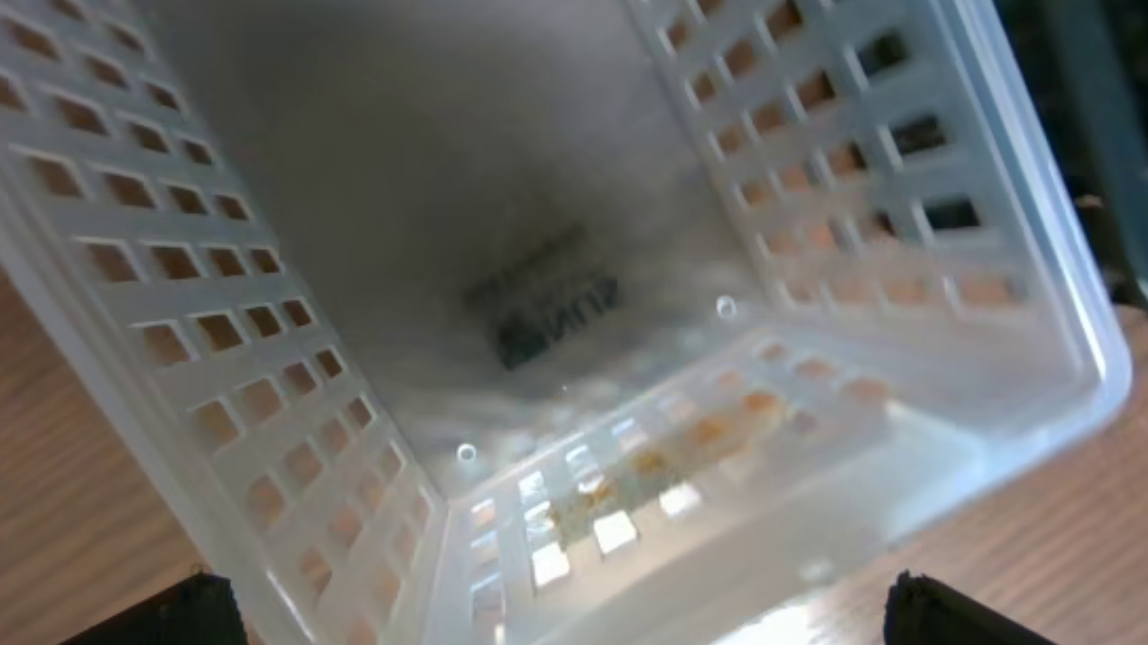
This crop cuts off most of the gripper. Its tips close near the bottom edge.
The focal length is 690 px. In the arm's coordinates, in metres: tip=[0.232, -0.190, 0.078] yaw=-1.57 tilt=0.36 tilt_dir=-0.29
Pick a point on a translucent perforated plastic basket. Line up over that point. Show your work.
Translucent perforated plastic basket: pixel (574, 307)
Going straight down, the gripper lands at: (520, 480)
Gap right in the image ~ 0.014 m
Gap up in the image ~ 0.041 m
Image right, in the arm's axes = (cos(yaw), sin(yaw)) = (cos(-1.57), sin(-1.57)) = (0.001, -1.000)
Image up, in the arm's axes = (-sin(yaw), cos(yaw)) = (1.000, 0.001)
Move = gap right * image right + gap up * image up = 0.014 * (0.001, -1.000) + 0.041 * (1.000, 0.001) = (0.041, -0.014) m
Goal = tip + move = (0.232, -0.190) + (0.041, -0.014) = (0.273, -0.204) m
Length of the move = sqrt(0.041**2 + (-0.014)**2) = 0.043 m
Already lined up (within 0.02 m)? 0.043 >= 0.02, so no
